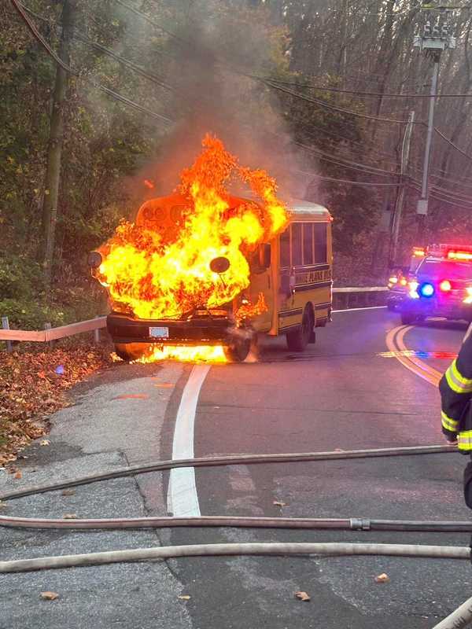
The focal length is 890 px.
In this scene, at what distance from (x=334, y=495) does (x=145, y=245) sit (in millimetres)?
8305

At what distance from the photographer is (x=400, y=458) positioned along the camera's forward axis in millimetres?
7680

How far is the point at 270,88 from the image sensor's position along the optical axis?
3419 centimetres

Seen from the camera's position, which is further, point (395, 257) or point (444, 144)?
point (444, 144)

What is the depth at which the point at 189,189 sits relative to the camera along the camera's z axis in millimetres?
14344

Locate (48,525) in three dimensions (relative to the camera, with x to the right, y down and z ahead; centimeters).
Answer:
(-119, 133, 564)

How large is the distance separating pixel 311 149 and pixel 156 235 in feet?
93.5

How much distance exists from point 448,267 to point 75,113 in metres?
10.3

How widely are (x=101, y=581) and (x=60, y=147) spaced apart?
16.6m

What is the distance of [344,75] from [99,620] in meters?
50.7

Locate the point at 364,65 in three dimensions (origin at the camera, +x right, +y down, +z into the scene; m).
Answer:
(7.93, -15.34, 54.97)

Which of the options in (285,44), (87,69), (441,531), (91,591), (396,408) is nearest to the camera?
(91,591)

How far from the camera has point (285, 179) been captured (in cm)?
3014

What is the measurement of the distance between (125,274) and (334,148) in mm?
30421

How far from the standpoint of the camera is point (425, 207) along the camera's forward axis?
4362 cm

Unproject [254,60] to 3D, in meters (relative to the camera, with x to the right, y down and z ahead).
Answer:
(0.57, -7.75, 27.27)

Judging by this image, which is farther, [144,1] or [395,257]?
[395,257]

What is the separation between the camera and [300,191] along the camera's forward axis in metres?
31.8

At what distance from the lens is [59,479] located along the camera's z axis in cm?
709

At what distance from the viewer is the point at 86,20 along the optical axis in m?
20.1

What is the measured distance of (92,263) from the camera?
540 inches

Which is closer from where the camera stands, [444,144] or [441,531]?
[441,531]

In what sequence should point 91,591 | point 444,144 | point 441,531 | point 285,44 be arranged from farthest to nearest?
point 444,144, point 285,44, point 441,531, point 91,591
